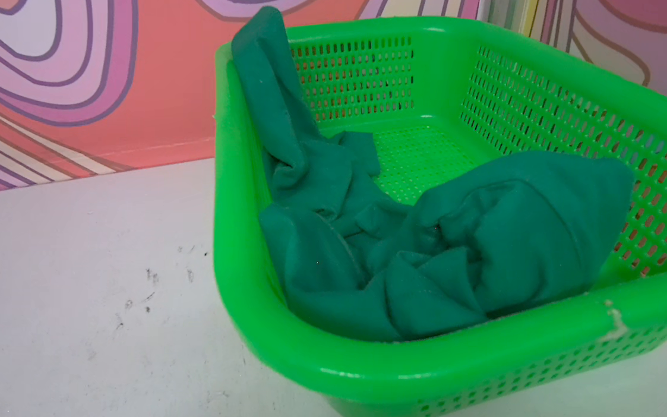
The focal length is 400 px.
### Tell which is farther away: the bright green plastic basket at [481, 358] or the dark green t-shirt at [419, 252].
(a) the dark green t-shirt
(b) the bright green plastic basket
(a)

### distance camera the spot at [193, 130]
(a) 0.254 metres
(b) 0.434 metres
(b)

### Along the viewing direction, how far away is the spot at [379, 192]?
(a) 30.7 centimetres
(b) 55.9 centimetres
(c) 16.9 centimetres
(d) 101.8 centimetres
(a)

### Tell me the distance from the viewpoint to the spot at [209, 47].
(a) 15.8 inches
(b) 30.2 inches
(a)

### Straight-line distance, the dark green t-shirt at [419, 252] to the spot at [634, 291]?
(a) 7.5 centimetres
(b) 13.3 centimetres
(a)

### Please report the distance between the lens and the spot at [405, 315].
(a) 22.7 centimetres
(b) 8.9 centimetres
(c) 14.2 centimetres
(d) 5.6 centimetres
(c)

